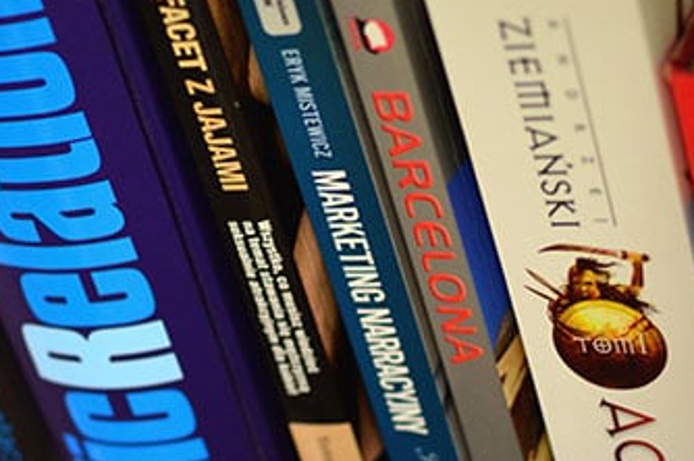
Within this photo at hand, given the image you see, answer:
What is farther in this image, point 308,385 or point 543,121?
point 308,385

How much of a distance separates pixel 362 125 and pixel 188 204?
2.5 inches

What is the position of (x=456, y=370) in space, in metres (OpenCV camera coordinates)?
(0.03, 0.04, 0.56)

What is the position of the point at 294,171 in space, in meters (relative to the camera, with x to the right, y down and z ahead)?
(-0.02, -0.02, 0.54)

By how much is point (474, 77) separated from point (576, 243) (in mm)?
59

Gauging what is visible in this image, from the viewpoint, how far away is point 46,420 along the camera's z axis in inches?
24.4

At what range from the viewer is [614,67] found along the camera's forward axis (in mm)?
460

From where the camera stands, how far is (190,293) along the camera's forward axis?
0.56 meters

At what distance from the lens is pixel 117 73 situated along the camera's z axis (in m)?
0.52

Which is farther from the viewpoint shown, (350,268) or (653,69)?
(350,268)

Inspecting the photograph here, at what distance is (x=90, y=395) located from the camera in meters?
0.59

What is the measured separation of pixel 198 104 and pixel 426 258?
0.27 feet

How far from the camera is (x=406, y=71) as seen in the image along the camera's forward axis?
0.50 m

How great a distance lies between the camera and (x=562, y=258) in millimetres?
511

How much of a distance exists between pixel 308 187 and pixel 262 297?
0.05 m

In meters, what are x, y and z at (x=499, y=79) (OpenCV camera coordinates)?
(0.04, -0.04, 0.48)

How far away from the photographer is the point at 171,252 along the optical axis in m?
0.55

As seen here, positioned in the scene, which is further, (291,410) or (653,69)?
(291,410)

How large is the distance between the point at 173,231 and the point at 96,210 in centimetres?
2

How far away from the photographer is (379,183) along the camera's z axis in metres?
0.52

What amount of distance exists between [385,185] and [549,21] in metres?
0.09
